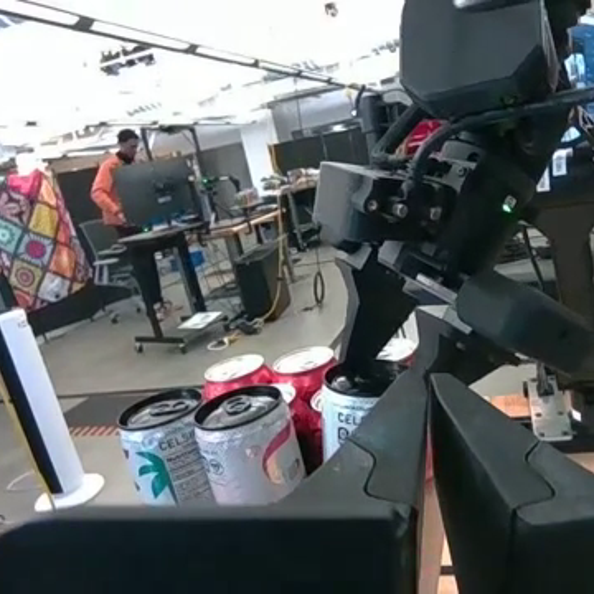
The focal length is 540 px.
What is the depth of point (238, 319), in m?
4.539
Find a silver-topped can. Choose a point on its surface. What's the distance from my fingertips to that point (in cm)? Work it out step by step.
Where the fingertips would meet: at (427, 395), depth ≈ 11.0 cm
Silver-topped can: at (246, 434), depth ≈ 30.0 cm
Ahead = object depth - fingertip depth = 30.0 - 11.0 = 19.0 cm
Right of the fingertips ≈ -8.4 cm
Down from the fingertips ≈ 5.5 cm
Total distance = √(ahead² + right² + down²) = √(19.0² + (-8.4)² + 5.5²) = 21.5 cm
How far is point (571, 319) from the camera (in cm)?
23.4
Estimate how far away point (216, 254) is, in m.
5.163
